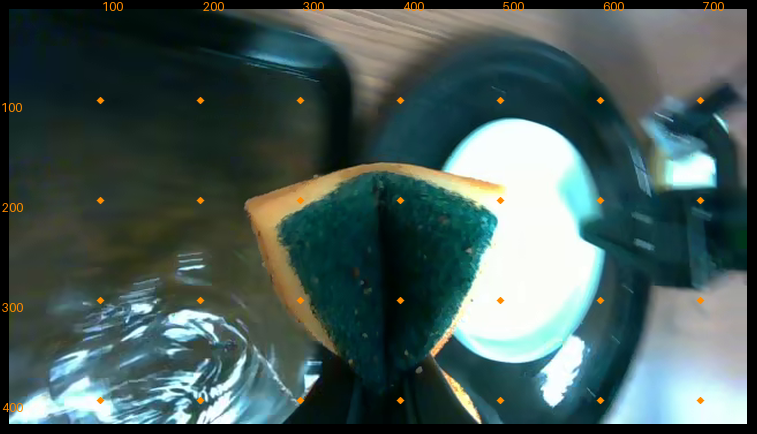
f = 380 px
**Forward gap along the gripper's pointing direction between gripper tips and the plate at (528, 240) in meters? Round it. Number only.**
0.21

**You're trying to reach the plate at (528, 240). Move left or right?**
right

